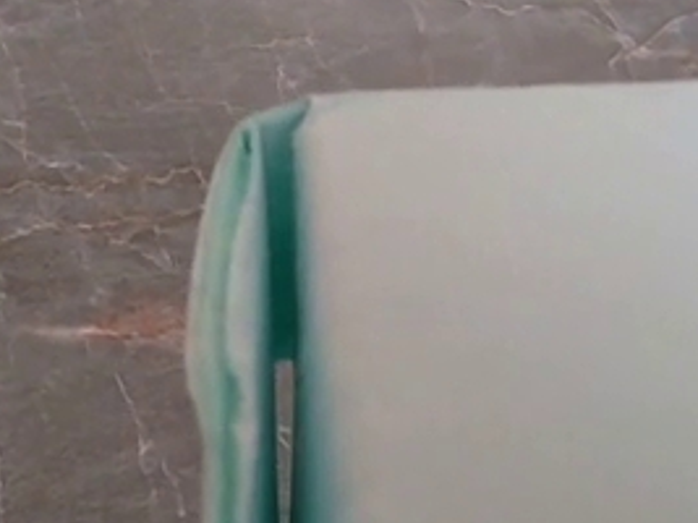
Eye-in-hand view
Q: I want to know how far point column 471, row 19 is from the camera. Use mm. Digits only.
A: 237
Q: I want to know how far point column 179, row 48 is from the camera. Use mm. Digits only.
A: 215
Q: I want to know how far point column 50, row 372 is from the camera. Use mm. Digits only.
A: 159
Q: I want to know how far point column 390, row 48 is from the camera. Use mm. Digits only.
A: 226
